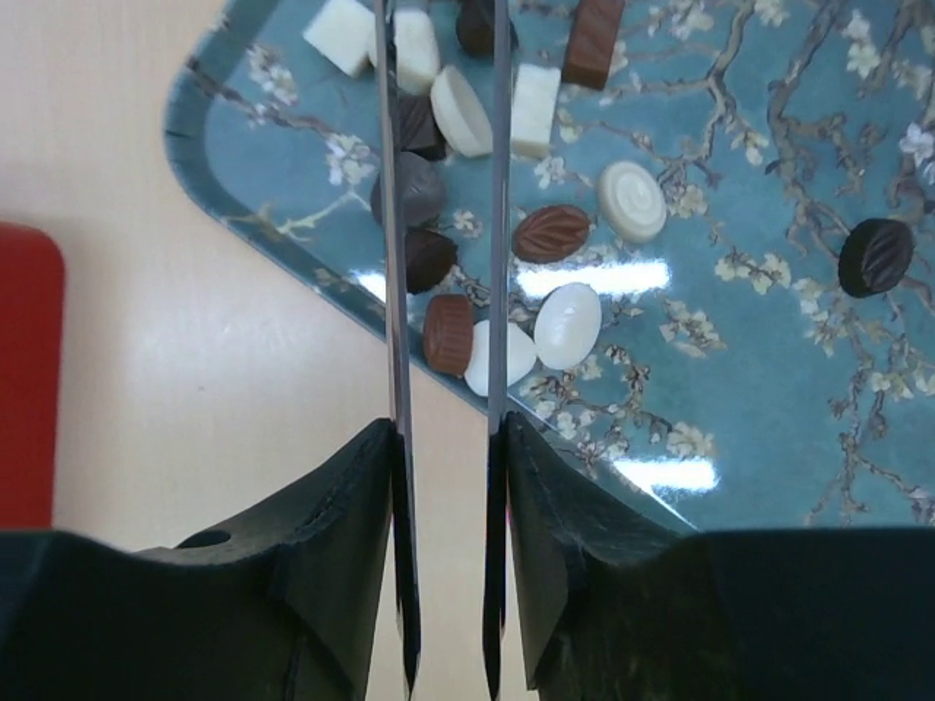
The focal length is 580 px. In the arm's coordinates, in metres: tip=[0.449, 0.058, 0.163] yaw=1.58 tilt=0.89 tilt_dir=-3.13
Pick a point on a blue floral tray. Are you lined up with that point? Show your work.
Blue floral tray: at (745, 395)
Going straight down, the gripper lands at: (462, 402)
Gap right in the picture ~ 0.132 m
Gap up in the picture ~ 0.000 m
Picture right, in the arm's axes = (cos(yaw), sin(yaw)) = (cos(1.58), sin(1.58)) = (-0.009, 1.000)
Picture up, in the arm's axes = (-sin(yaw), cos(yaw)) = (-1.000, -0.009)
Move = gap right * picture right + gap up * picture up = 0.132 * (-0.009, 1.000) + 0.000 * (-1.000, -0.009) = (-0.001, 0.132) m
Goal = tip + move = (0.449, 0.058) + (-0.001, 0.132) = (0.448, 0.190) m
Distance to move = sqrt((-0.001)**2 + 0.132**2) = 0.132 m
Lined up (within 0.02 m)? 0.132 >= 0.02, so no
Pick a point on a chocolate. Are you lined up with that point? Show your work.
Chocolate: at (595, 25)
Going straight down, the gripper lands at: (462, 402)
Gap right in the picture ~ 0.059 m
Gap up in the picture ~ 0.160 m
Picture right, in the arm's axes = (cos(yaw), sin(yaw)) = (cos(1.58), sin(1.58)) = (-0.009, 1.000)
Picture up, in the arm's axes = (-sin(yaw), cos(yaw)) = (-1.000, -0.009)
Move = gap right * picture right + gap up * picture up = 0.059 * (-0.009, 1.000) + 0.160 * (-1.000, -0.009) = (-0.161, 0.058) m
Goal = tip + move = (0.449, 0.058) + (-0.161, 0.058) = (0.288, 0.116) m
Distance to move = sqrt((-0.161)**2 + 0.058**2) = 0.171 m
Lined up (within 0.02 m)? 0.171 >= 0.02, so no
